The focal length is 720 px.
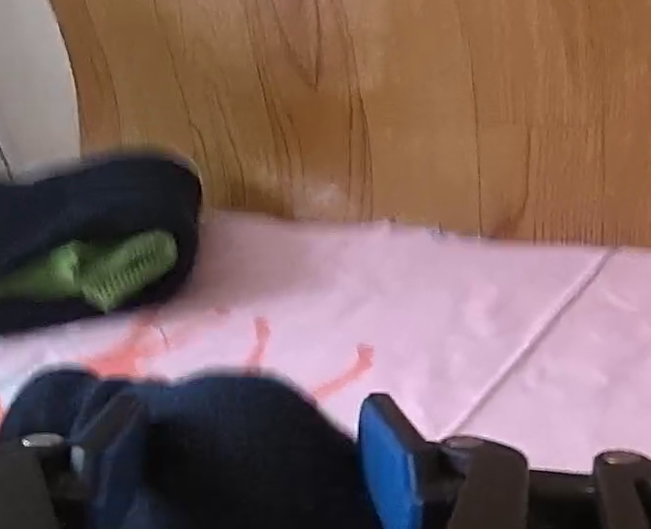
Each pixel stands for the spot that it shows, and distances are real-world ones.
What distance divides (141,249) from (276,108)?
199mm

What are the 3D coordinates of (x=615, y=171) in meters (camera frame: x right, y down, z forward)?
(0.211, -0.066, 0.492)

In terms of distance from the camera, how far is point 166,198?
0.609 m

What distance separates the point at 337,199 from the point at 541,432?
0.391 m

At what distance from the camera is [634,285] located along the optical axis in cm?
46.6

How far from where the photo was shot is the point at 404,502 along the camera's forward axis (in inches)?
3.83

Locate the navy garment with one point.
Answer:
[228,490]

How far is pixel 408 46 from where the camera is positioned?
22.50 inches

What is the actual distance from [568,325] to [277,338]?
8.08 inches

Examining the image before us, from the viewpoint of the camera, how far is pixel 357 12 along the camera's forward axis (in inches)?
23.08

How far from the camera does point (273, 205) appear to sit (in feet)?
2.475

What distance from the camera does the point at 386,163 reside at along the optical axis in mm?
641

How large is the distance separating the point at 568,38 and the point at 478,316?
206mm

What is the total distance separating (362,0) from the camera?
0.576 m

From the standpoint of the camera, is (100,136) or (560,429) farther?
(100,136)

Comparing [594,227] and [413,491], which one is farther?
[594,227]

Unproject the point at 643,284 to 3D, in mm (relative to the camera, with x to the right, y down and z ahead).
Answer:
(218, 14, 462)
